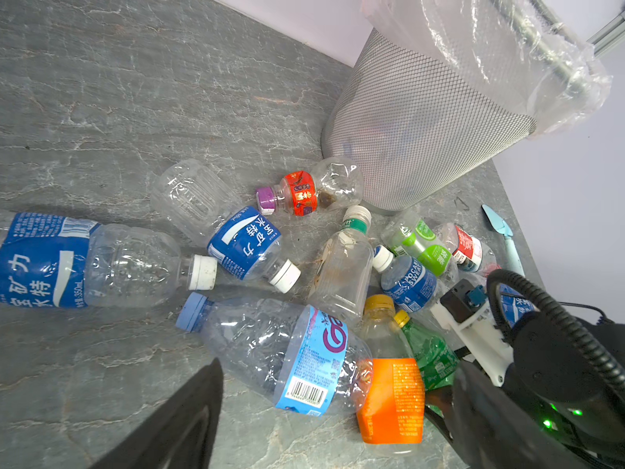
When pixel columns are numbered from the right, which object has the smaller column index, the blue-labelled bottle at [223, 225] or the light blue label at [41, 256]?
the blue-labelled bottle
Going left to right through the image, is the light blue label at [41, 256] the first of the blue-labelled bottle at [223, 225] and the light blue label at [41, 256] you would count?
yes
